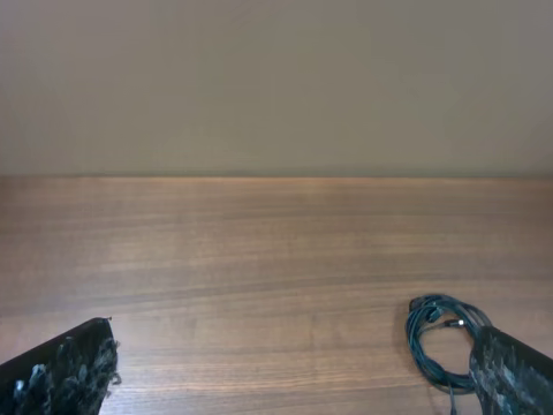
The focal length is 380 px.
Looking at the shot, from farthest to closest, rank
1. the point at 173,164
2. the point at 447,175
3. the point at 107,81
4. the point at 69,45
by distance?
1. the point at 447,175
2. the point at 173,164
3. the point at 107,81
4. the point at 69,45

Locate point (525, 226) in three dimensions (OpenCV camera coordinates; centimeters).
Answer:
(45.8, 3.5, 65.6)

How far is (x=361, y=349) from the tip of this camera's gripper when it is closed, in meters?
0.456

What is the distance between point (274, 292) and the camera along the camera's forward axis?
0.561 meters

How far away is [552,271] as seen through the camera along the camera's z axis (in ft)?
1.951

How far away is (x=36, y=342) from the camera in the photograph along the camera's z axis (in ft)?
1.664

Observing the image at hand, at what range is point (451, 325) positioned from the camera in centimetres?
52.8

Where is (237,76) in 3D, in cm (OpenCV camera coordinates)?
(-5.8, -19.9, 57.1)

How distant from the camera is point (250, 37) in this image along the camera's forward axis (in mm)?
527

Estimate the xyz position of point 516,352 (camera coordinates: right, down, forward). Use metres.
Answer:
(0.050, 0.030, 0.075)

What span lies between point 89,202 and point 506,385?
0.700 metres

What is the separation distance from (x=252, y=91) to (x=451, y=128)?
1.182 ft

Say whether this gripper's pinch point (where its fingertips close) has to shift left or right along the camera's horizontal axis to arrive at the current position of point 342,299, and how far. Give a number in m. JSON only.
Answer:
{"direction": "right", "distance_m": 0.095}

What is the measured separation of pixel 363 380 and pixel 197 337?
229 millimetres

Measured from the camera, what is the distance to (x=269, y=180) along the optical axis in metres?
0.714

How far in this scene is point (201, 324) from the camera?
20.71 inches

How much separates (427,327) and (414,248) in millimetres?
140

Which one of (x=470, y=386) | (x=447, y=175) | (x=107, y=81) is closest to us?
(x=470, y=386)

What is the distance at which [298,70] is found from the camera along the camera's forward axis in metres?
0.566

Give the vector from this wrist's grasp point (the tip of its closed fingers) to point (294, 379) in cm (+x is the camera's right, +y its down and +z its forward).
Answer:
(1.9, 18.9, 38.5)

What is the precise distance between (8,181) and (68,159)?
0.117m

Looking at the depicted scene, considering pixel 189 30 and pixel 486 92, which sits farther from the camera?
pixel 486 92

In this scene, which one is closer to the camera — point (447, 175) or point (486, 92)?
point (486, 92)

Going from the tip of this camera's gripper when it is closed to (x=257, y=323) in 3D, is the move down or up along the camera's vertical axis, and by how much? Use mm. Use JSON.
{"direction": "down", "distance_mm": 129}

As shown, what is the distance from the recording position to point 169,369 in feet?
1.596

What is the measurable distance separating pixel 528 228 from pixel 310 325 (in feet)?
1.471

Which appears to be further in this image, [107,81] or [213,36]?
[107,81]
